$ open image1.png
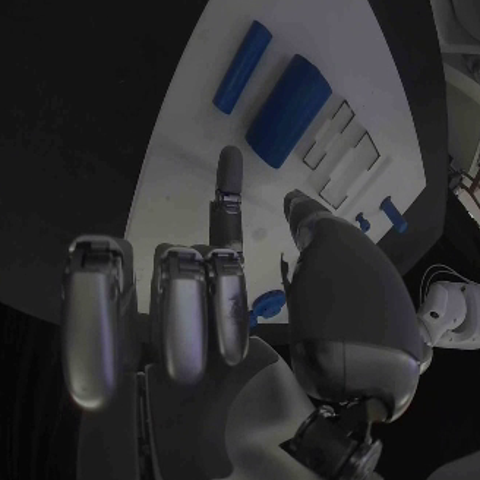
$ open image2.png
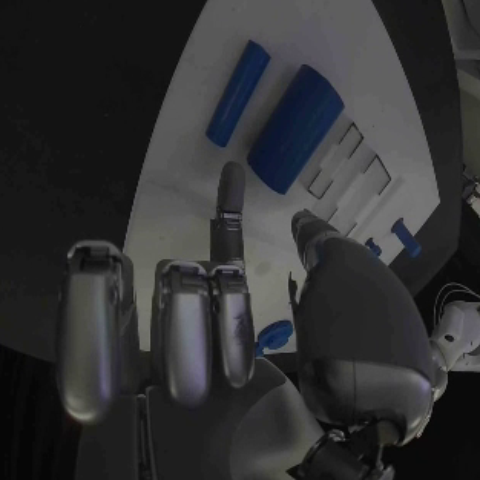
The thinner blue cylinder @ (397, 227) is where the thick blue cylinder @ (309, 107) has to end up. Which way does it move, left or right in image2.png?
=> right
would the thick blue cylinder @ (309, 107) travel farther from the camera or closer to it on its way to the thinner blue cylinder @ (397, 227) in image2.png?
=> farther
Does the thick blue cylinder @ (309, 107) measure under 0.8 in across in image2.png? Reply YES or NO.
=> NO
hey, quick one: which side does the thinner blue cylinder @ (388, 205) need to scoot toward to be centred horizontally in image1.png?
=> left
